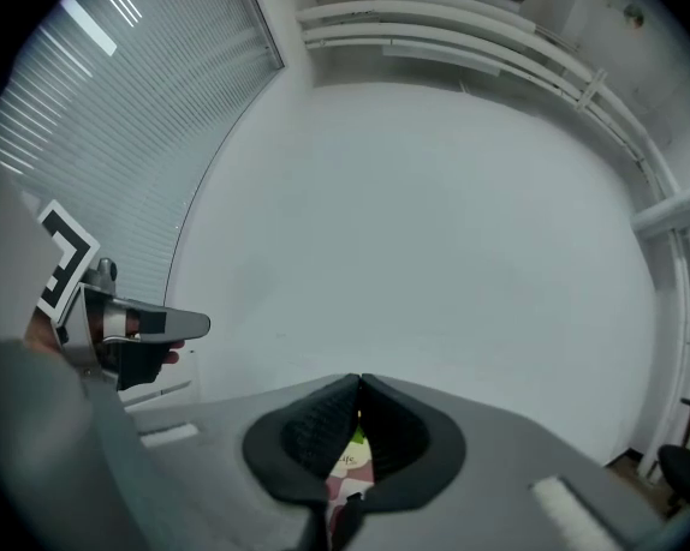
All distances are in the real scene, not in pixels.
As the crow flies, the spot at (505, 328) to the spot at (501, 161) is 31.6 in.
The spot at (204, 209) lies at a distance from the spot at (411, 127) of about 39.5 in.
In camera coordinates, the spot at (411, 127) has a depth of 29.6 in.
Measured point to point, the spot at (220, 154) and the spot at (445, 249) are 36.9 in apart.
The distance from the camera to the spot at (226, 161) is 23.9 in.
